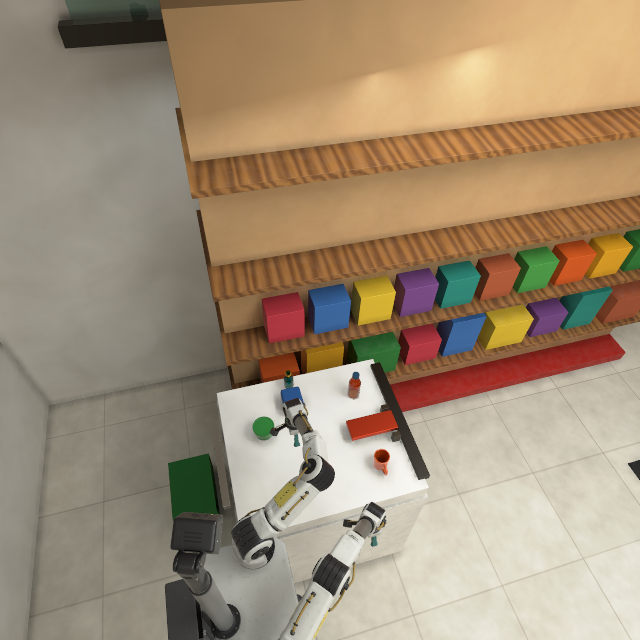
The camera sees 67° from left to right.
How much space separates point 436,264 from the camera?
2.473 meters

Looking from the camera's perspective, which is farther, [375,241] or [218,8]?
[375,241]

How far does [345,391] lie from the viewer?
229.5 cm

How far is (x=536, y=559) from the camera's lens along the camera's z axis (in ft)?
8.637

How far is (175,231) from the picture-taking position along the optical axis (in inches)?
96.72

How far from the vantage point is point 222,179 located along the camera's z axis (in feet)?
5.365

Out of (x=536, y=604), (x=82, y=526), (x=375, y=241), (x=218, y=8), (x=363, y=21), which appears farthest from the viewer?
(x=82, y=526)

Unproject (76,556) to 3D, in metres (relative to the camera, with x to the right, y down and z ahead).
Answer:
(-1.300, 1.263, 2.588)

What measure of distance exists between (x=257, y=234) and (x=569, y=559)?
7.866 feet

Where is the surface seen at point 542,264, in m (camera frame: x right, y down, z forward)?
(1.156, -0.288, 2.518)

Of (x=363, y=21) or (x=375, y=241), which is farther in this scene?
(x=375, y=241)

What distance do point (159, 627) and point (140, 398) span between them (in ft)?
4.477

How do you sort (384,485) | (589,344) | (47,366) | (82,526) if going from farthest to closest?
(589,344)
(47,366)
(82,526)
(384,485)

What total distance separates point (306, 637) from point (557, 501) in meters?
2.168

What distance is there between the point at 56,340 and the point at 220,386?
41.01 inches

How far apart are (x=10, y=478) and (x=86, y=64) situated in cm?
202.6

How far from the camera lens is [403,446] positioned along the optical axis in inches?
83.36

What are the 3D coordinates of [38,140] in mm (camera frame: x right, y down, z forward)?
(-1137, -725, 1958)

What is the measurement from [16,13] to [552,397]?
347.9 centimetres

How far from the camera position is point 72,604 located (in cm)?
244.2

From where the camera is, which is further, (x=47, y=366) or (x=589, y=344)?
(x=589, y=344)

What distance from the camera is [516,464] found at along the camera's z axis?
2.989 meters

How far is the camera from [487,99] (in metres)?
1.843
